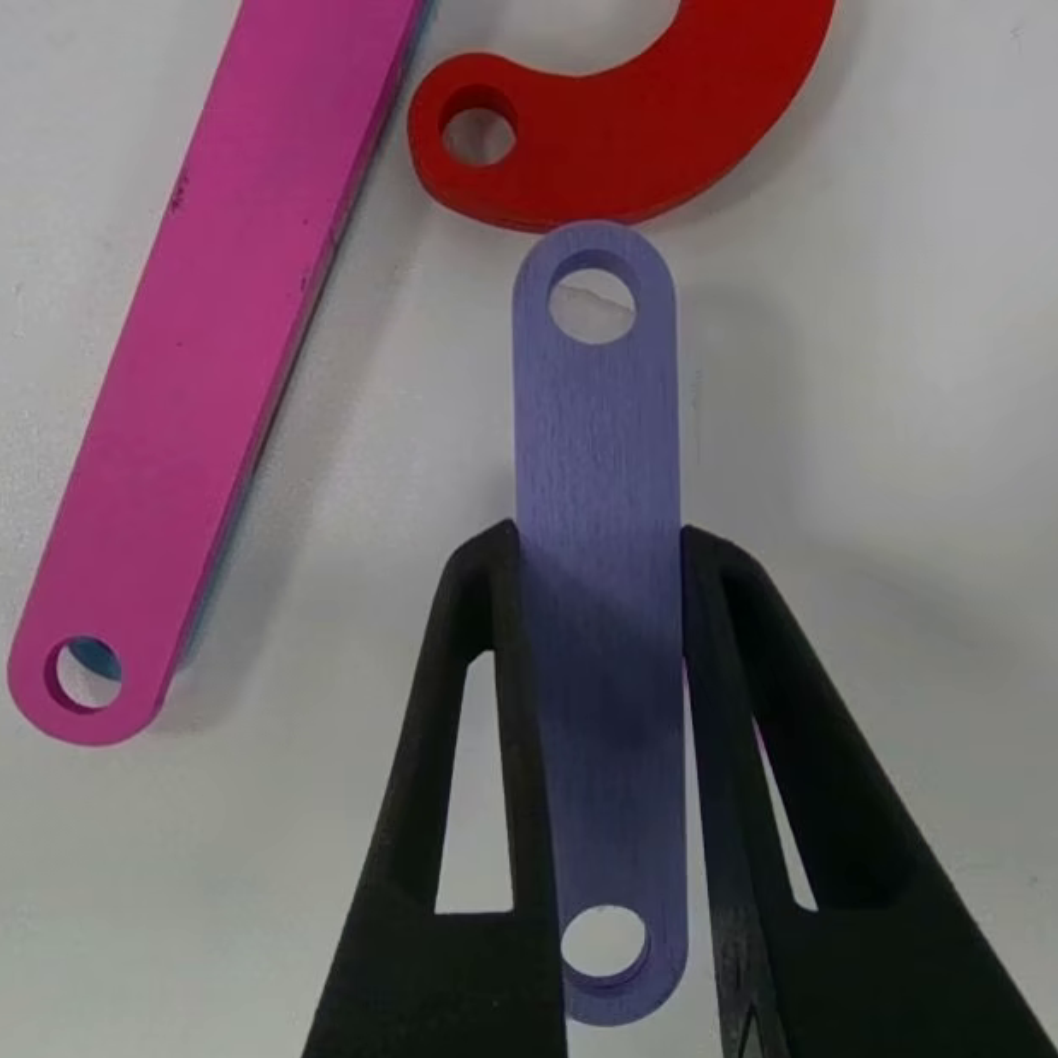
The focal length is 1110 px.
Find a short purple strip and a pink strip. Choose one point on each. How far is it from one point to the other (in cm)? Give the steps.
Short purple strip: pixel (593, 411), depth ≈ 12.0 cm
Pink strip: pixel (205, 375), depth ≈ 13.7 cm
Gap across the image ≈ 4.8 cm
Depth gap = 13.7 - 12.0 = 1.7 cm
Total distance = √(gap across the image² + depth gap²) = √(4.8² + 1.7²) = 5.1 cm
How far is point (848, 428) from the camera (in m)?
0.15
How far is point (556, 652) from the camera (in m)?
0.12
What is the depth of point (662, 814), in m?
0.12
